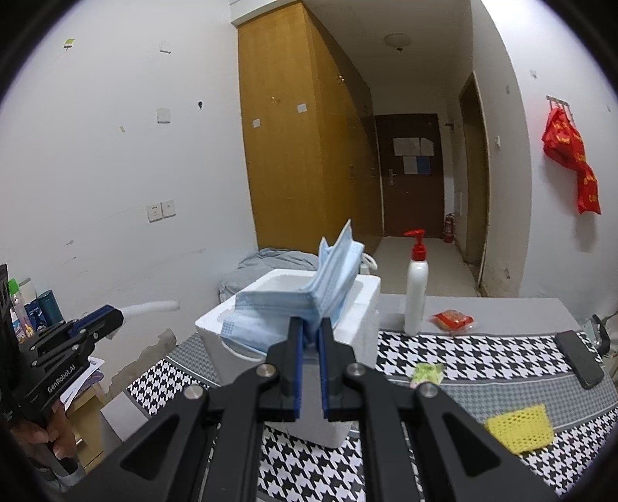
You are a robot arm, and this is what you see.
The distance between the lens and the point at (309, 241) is 1.61 m.
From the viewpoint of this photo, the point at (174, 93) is 0.92 m away.
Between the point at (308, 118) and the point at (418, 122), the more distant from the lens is the point at (418, 122).
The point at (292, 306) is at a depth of 0.13 m.
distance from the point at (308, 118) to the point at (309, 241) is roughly 0.83 m
